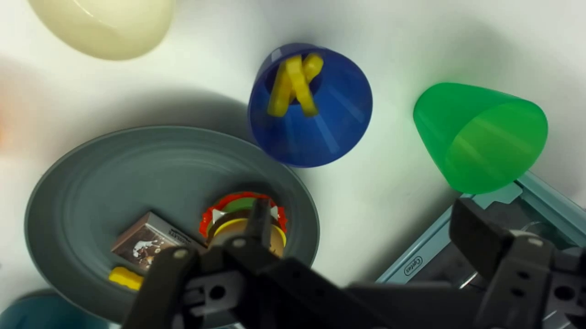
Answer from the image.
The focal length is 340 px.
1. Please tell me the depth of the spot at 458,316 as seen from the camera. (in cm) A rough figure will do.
8 cm.
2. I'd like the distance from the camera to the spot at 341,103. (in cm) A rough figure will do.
24 cm.
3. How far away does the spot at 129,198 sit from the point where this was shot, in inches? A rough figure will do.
12 in.
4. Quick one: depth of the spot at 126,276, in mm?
331 mm.
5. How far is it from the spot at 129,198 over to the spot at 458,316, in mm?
289 mm.
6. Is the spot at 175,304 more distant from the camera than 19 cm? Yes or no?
No.
